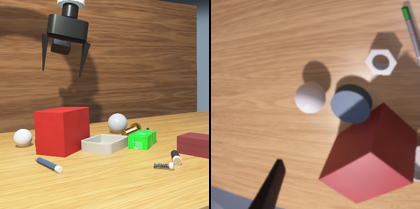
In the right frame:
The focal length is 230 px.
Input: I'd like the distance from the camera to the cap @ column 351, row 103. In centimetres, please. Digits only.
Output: 30.4
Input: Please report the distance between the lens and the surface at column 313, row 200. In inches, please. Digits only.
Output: 22.5
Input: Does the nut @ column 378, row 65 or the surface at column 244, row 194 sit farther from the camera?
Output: surface at column 244, row 194
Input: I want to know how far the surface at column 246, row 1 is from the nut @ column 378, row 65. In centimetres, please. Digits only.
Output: 20.0
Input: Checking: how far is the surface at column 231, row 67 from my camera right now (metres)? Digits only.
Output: 0.381
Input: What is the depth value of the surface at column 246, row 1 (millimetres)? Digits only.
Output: 292
